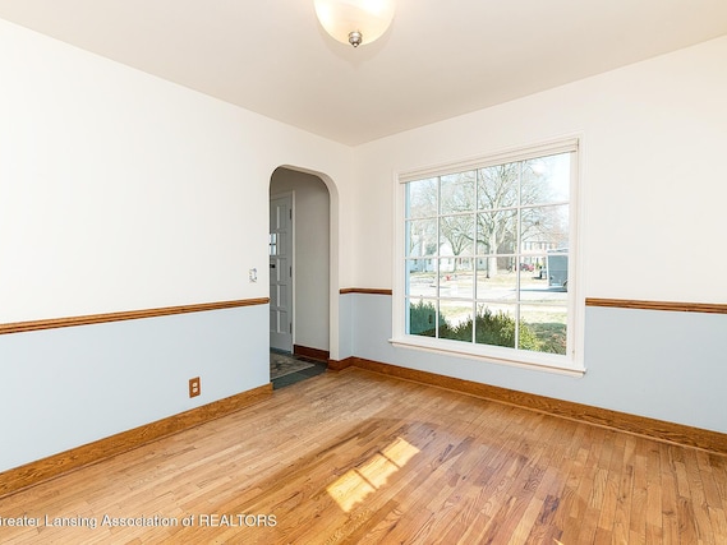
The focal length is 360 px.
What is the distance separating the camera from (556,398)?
2.75 meters

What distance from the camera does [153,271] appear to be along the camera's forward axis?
2.44 m

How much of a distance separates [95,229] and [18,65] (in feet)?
2.99

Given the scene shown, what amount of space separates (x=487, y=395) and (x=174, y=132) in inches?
127

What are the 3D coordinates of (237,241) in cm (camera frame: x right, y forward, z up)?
(-105, 294, 25)

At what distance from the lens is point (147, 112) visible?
2.40 meters

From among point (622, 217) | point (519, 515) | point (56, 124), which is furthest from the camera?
point (622, 217)

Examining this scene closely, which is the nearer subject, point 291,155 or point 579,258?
point 579,258

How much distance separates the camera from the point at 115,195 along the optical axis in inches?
88.7

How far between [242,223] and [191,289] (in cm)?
68

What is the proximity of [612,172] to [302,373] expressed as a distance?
3.24m

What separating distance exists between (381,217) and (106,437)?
9.46 ft

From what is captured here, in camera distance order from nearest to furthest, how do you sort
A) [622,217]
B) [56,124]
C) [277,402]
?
1. [56,124]
2. [622,217]
3. [277,402]

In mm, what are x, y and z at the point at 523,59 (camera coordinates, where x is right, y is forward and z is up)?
(1023, 2299, 1368)

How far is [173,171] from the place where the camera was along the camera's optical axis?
2.53 meters

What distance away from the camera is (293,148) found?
339cm

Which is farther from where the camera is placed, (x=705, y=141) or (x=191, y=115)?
(x=191, y=115)

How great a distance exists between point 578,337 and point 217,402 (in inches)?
110

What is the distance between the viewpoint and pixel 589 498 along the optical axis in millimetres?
1793

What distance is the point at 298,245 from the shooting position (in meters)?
4.51

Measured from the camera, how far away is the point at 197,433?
98.0 inches

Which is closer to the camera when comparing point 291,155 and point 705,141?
point 705,141

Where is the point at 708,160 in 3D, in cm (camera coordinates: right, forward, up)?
(210, 219, 68)
